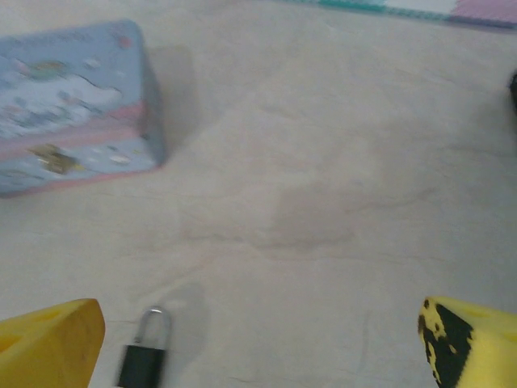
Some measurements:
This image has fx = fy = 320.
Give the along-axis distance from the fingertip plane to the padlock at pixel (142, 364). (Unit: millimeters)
About 86mm along the axis.
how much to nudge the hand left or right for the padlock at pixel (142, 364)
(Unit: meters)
Best guess: 0.085m to the left.
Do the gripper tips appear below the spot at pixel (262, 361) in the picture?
No.
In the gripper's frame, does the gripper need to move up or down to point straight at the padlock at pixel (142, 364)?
Move down.
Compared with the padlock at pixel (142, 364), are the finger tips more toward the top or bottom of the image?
The finger tips are closer to the top edge than the padlock at pixel (142, 364).
